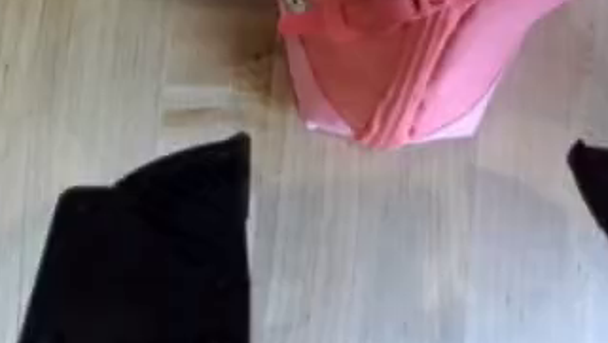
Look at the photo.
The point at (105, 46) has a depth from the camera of 29.9 centimeters.
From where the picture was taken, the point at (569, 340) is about 30.2 centimeters away.
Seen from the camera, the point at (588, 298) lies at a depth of 30.4 centimeters.
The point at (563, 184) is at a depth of 30.8 centimeters.
